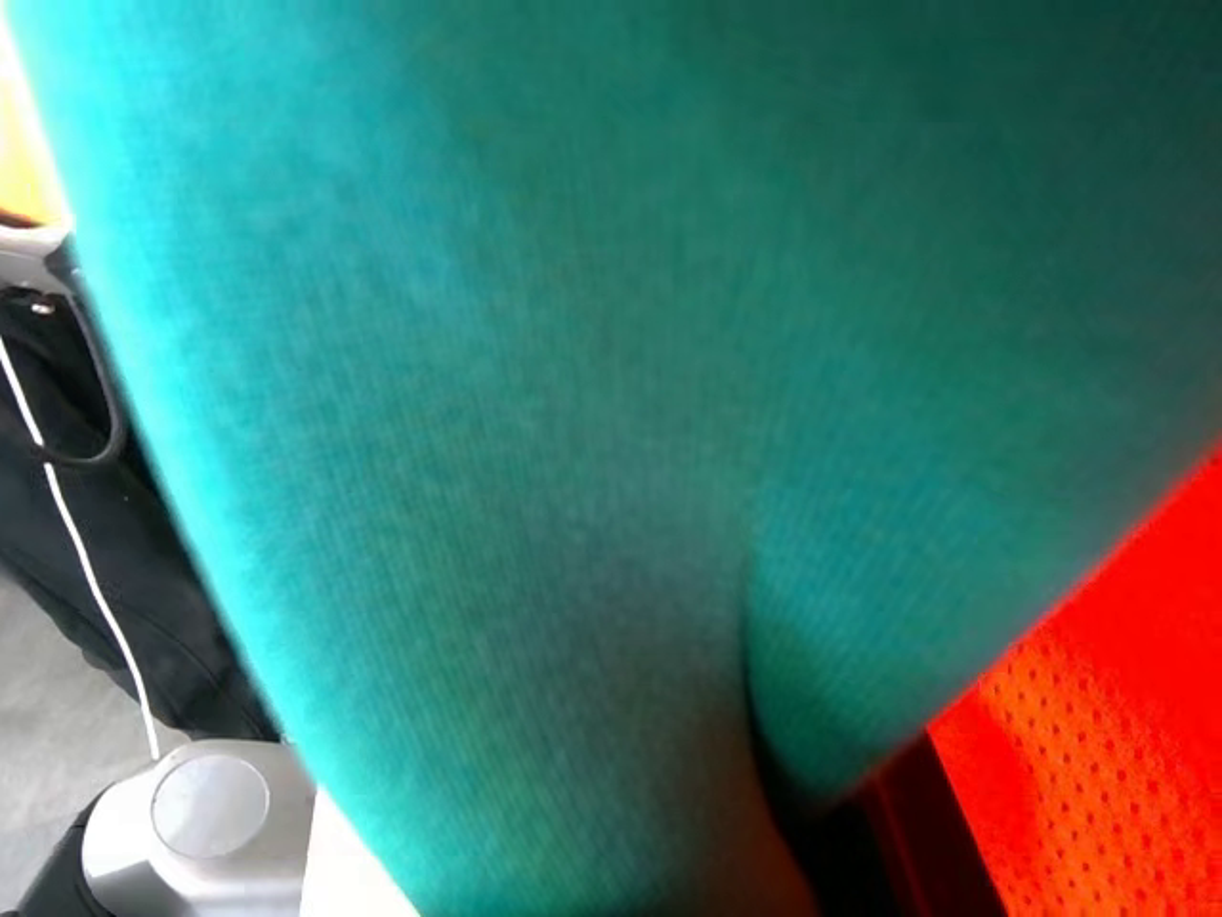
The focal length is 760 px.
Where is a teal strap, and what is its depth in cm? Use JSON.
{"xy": [573, 381], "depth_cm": 5.1}
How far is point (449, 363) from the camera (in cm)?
5.0
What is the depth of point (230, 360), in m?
0.05
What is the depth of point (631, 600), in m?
0.05
